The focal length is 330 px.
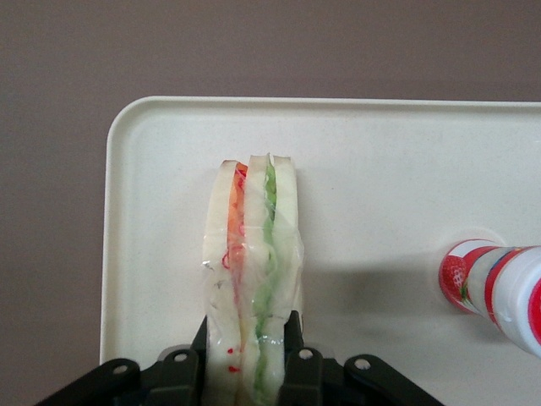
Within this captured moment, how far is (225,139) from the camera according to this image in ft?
0.761

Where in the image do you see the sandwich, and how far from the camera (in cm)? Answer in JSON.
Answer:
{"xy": [252, 279], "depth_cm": 14.6}

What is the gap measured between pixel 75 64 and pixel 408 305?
297mm

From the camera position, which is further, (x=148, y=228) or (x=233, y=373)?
(x=148, y=228)

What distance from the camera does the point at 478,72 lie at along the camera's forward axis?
0.755 ft

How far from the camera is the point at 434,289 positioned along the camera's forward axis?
8.89 inches

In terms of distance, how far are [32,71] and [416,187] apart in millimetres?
291

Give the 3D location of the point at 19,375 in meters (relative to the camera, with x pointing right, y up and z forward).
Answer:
(-0.184, -0.121, 0.238)

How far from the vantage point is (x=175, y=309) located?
9.10 inches

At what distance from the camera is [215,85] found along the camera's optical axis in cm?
23.7

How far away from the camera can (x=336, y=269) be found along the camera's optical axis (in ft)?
0.748

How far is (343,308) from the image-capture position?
0.746ft

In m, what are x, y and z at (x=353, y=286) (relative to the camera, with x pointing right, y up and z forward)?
(0.056, -0.054, 0.227)

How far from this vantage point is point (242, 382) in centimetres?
12.3

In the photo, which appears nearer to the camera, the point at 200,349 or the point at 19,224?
the point at 200,349

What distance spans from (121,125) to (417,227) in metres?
0.218
